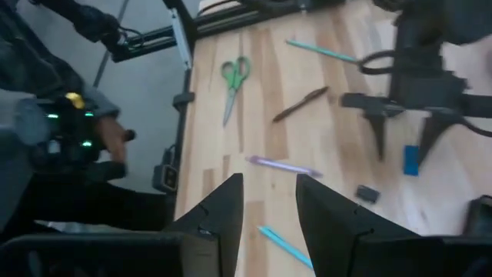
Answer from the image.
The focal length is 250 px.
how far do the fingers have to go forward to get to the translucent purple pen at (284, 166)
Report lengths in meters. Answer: 0.321 meters
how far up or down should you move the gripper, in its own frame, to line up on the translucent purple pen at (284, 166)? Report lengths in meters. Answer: down: 0.154 meters
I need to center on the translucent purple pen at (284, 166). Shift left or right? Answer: right
